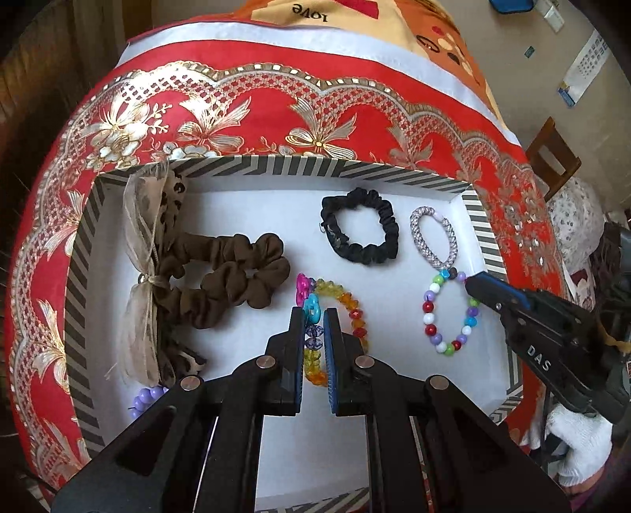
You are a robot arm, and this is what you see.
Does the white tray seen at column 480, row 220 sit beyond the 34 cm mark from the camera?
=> no
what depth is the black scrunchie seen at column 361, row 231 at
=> 18.5 cm
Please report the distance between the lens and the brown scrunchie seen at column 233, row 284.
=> 13.1 cm
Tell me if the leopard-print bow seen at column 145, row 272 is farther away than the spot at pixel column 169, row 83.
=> no
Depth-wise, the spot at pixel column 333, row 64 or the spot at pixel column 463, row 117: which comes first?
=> the spot at pixel column 333, row 64
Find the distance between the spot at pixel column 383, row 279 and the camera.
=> 17.6 cm
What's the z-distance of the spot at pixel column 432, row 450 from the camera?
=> 4.5 cm
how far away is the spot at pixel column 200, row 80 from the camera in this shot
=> 17.8 cm
